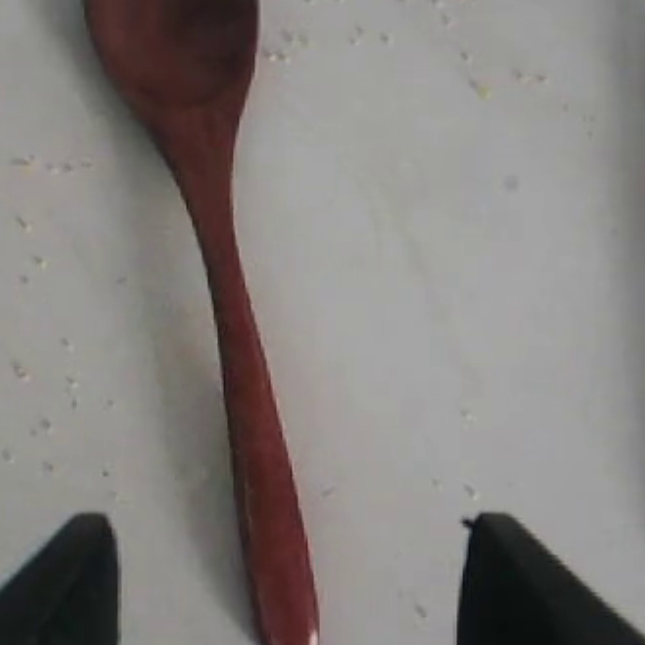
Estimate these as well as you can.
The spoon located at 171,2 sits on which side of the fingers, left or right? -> left
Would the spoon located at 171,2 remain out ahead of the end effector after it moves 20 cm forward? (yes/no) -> no
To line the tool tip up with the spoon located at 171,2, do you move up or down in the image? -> up
